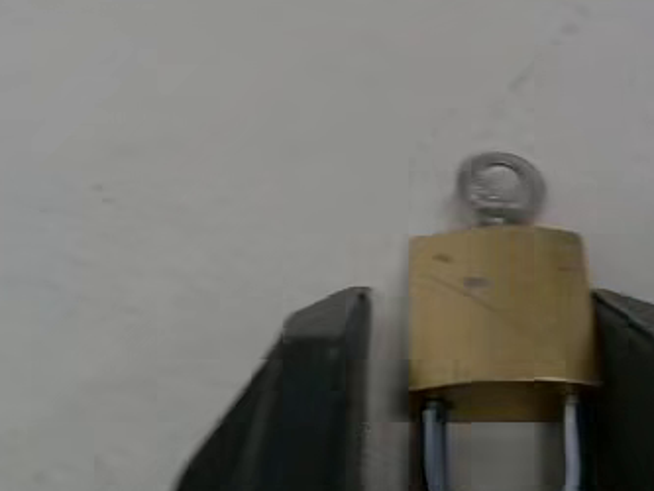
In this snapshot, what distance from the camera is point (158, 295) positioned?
11.1 centimetres

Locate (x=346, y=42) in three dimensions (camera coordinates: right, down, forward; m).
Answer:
(0.004, -0.035, 0.137)

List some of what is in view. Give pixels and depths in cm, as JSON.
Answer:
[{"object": "brass padlock", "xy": [501, 309], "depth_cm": 9.7}, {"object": "key", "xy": [497, 179], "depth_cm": 11.3}]

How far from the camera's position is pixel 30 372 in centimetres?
10.6

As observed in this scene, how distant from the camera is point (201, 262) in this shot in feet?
0.37

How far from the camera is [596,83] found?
12.6 cm

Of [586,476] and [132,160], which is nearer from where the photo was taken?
[586,476]

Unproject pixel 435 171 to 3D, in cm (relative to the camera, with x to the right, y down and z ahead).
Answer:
(1.6, -1.1, 11.6)

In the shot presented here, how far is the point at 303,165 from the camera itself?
0.12 metres

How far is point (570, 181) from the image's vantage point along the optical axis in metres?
0.11

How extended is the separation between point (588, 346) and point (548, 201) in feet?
0.08

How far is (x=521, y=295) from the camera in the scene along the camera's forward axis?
9.9cm

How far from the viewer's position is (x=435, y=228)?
109 mm

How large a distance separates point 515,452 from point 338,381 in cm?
3.0

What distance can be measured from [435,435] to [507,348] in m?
0.01

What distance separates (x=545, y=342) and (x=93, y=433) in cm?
5.8
